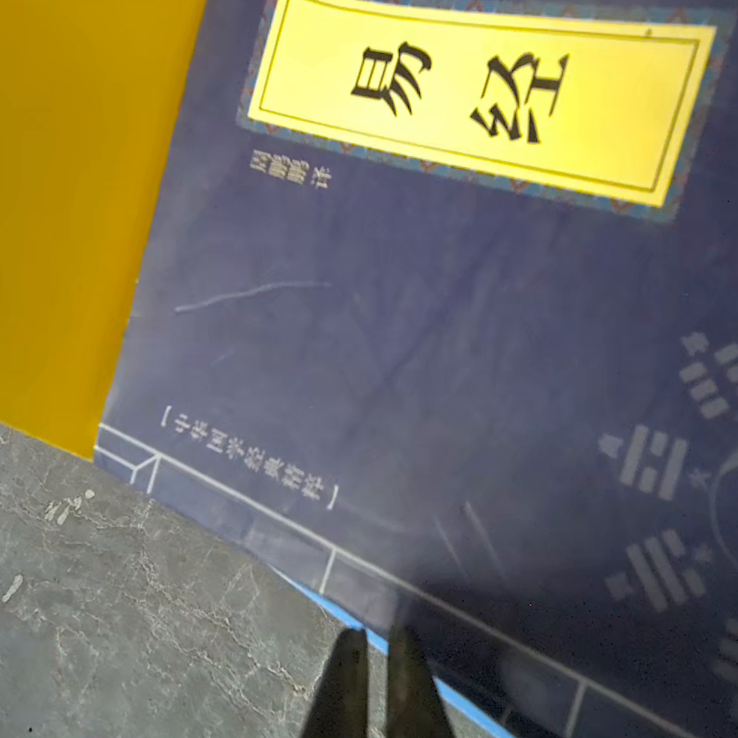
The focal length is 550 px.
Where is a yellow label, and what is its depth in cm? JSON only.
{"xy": [542, 99], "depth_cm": 10.1}
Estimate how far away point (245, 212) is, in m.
0.12
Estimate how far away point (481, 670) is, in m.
0.10
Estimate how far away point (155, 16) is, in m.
0.12
